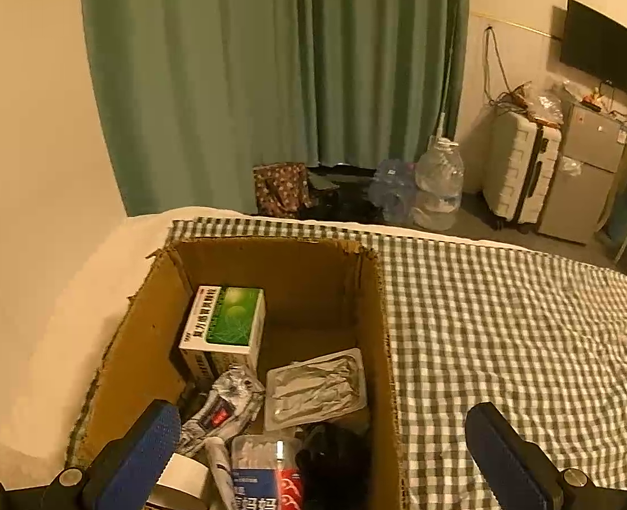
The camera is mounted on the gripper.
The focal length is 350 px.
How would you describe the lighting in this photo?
The room has dim, warm, yellowish indoor lighting.
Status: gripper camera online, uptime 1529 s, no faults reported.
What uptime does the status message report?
1529 s
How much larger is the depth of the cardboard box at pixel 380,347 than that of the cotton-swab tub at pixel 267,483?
The cardboard box at pixel 380,347 is 4.9 cm farther back.
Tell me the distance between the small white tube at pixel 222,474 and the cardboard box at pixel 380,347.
The distance is about 15.9 cm.
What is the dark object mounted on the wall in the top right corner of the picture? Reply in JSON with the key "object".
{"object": "flat-screen TV"}
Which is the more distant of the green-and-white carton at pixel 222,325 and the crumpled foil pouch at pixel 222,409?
The green-and-white carton, it's more distant.
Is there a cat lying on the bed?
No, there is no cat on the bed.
